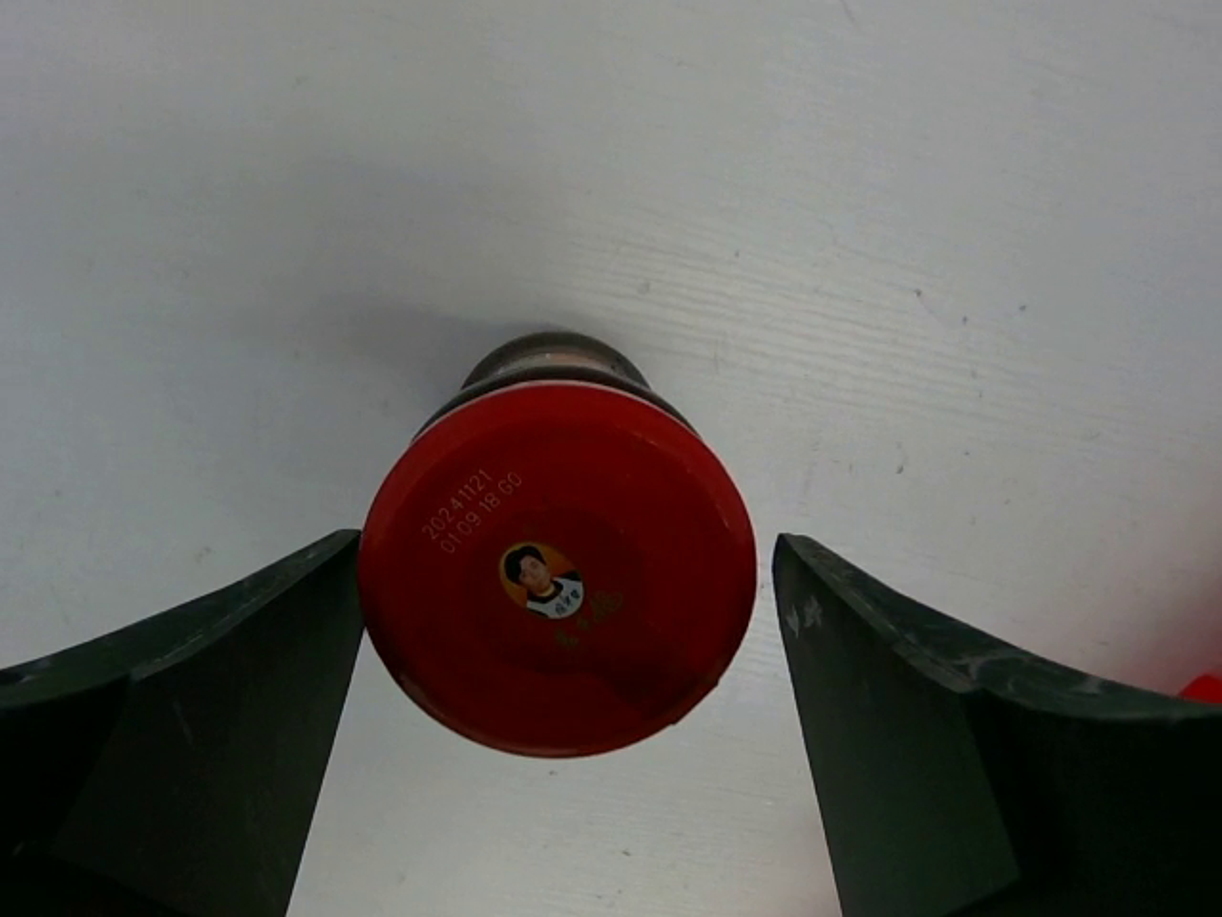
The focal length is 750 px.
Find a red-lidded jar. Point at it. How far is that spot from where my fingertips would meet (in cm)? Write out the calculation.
Where the fingertips would meet: at (569, 550), depth ≈ 14.9 cm
Red-lidded jar: at (558, 545), depth ≈ 12.8 cm
Forward = object depth − fingertip depth = 12.8 − 14.9 = -2.1 cm
Right of the fingertips ≈ -0.1 cm
Down from the fingertips ≈ -0.3 cm
Distance = √(forward² + right² + down²) = √((-2.1)² + (-0.1)² + (-0.3)²) = 2.1 cm
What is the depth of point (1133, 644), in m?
0.285
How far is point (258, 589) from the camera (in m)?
0.110
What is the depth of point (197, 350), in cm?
23.9
